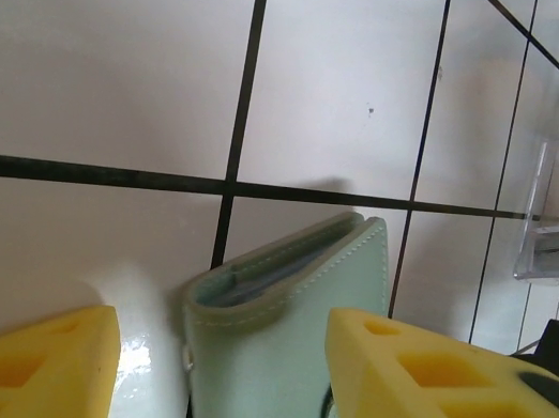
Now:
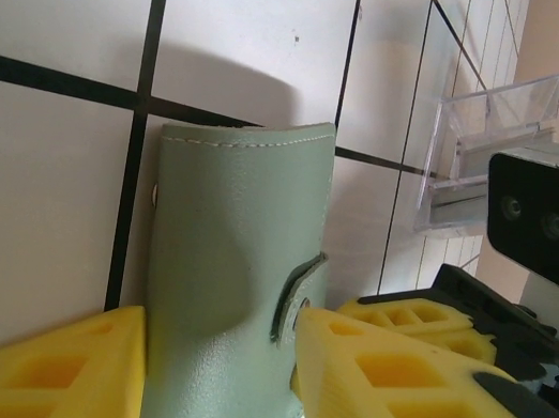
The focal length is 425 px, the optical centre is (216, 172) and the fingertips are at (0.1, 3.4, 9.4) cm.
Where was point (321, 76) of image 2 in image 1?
[398, 140]
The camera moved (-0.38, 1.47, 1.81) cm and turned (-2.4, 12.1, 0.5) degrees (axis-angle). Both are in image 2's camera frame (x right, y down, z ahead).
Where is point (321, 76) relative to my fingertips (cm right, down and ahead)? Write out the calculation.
In image 1: (398, 140)
Lens distortion: small
Corrected for the turn = (398, 140) rotated by (2.4, -12.1, -0.5) degrees = (299, 123)
Disparity in y = 123 - 76 = 47 px
Pixels from centre = 123 - 172 = -49 px
Depth = (focal length * move down - pixels from centre * move ahead) / disparity = (425 * 1.47 - (-49) * 1.81) / 47 = (624.75 - (-88.69)) / 47 = 713.44 / 47 = 15.2 cm
Right of the camera = (x - centre x) * depth / focal length = (321 - 216) * 15.2 / 425 = 3.8 cm
Down from the camera = (y - centre y) * depth / focal length = (76 - 172) * 15.2 / 425 = -3.4 cm
Offset = (right, down, depth) - fingertips = (3.8, -3.4, 15.2) - (0.1, 3.4, 9.4) = (3.7, -6.8, 5.8) cm
Between the fingers? no
